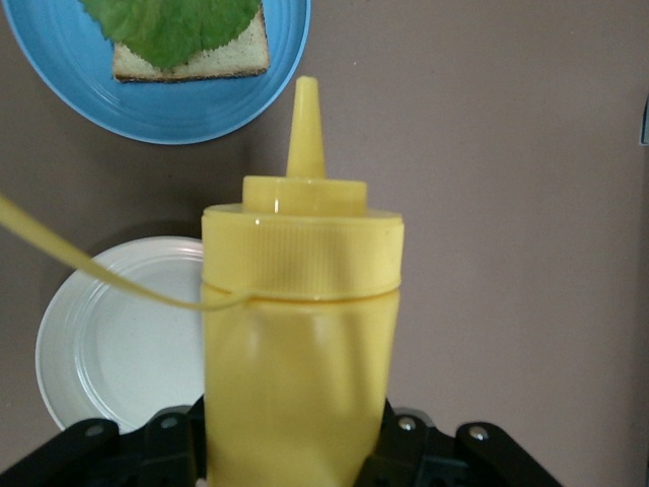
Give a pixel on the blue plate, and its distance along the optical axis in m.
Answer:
(203, 112), 0.290 m

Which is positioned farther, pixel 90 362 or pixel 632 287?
pixel 632 287

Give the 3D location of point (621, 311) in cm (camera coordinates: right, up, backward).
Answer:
(28.9, -6.6, -38.2)

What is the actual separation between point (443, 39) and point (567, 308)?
27.2 centimetres

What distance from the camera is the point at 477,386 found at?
372 millimetres

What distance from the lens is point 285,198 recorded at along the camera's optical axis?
90 mm

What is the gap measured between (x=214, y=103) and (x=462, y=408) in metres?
0.348

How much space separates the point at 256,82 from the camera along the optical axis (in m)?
0.294

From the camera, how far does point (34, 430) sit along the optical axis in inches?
12.66

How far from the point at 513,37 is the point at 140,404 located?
43.7 centimetres

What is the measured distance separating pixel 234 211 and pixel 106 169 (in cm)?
25.8

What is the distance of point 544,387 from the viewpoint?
15.08 inches

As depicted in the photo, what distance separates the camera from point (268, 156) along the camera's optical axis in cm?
31.3

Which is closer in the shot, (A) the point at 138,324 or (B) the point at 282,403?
(B) the point at 282,403

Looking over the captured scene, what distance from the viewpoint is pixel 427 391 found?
36.6 cm

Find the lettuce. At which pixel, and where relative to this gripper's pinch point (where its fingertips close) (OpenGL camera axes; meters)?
(172,25), offset (-0.091, 0.204, -0.092)

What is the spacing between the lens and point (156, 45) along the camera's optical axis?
263mm

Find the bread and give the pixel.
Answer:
(203, 59)

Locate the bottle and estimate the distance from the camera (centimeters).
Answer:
(299, 325), 8.5 centimeters

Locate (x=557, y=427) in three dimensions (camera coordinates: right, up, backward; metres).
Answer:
(0.233, -0.184, -0.393)
